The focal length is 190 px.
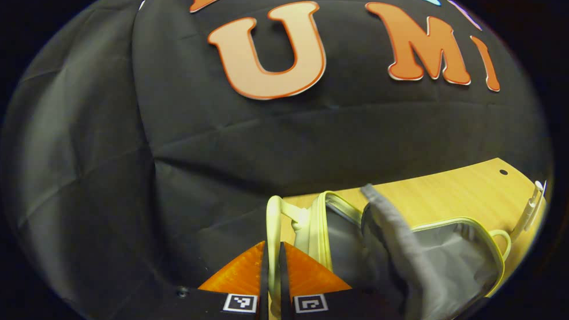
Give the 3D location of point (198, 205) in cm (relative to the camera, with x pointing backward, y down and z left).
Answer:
(-62.7, 19.5, 32.6)

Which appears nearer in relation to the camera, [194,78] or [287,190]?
[194,78]

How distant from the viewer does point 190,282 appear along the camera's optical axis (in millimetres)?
483

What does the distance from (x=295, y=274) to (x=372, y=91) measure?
1.834ft

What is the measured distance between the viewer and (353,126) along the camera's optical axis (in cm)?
54.0

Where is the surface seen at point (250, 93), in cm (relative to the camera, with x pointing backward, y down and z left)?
(-52.0, -23.2, 10.1)

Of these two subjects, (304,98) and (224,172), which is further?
(224,172)

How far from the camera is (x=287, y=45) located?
1.440ft

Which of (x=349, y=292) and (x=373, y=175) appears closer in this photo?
(x=349, y=292)

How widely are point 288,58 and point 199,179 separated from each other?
1.836 ft

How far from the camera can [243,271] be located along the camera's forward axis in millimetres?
91

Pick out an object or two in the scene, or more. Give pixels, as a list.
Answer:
- suitcase lid [317,228]

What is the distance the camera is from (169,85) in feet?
1.67

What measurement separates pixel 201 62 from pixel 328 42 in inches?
15.73

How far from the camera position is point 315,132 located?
56.7 centimetres

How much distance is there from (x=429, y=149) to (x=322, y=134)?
0.43 meters

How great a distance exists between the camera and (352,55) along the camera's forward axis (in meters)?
0.43

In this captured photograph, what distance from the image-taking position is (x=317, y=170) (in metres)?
0.63
